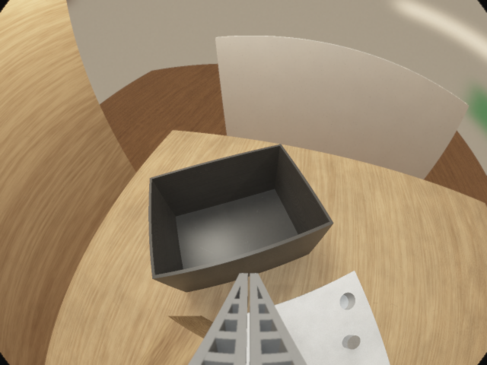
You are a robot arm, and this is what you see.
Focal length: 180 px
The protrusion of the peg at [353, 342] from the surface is 9 millimetres.
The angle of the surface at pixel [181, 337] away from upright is 90 deg.
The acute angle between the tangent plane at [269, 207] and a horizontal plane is 0 deg.
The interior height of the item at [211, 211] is 81 millimetres.
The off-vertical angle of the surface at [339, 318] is 90 deg.
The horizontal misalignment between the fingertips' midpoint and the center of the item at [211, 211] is 79 millimetres.
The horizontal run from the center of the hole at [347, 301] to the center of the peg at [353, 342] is 36 millimetres.
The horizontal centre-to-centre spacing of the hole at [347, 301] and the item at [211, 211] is 137 millimetres.
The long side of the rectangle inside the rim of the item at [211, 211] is 149 millimetres.
